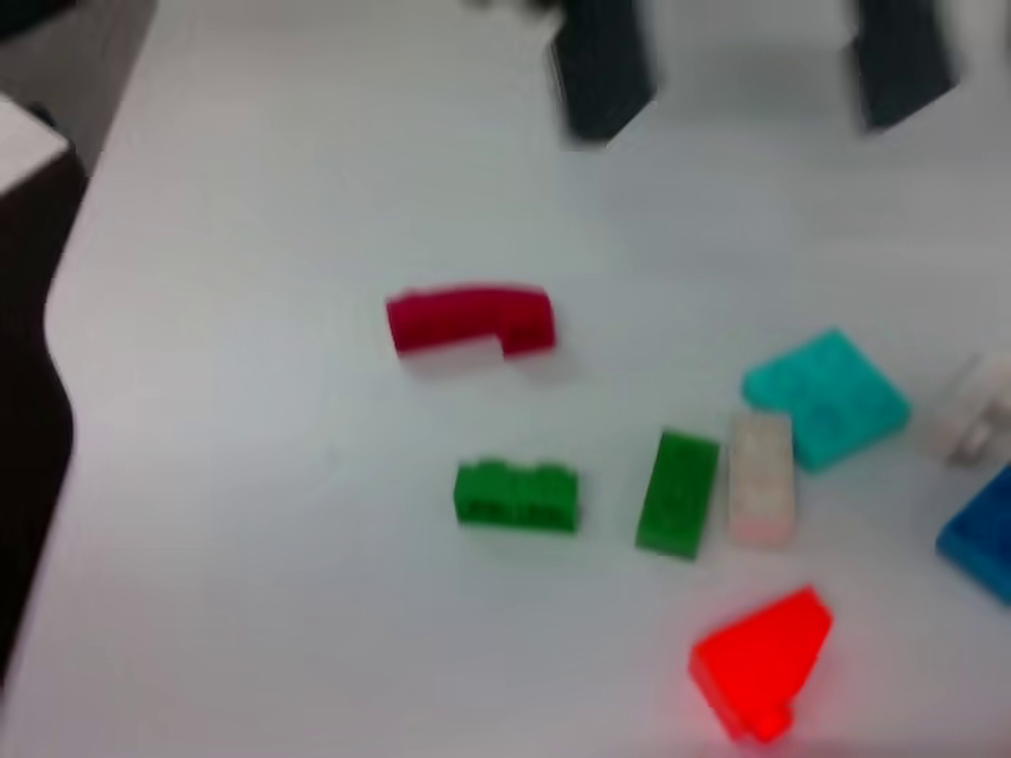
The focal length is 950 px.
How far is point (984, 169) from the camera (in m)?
0.31
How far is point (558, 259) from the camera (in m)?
0.30
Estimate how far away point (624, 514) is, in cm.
25.1
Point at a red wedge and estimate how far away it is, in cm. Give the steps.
Position in the image: (762, 665)
Edges: (708, 703), (821, 646)
Size in the image = √((821 - 708)² + (703 - 646)²) = 127 px
Real size ≈ 2.8 cm
Distance from the camera = focal length · real size / size in the image = 950 · 2.8 / 127 = 20.9 cm
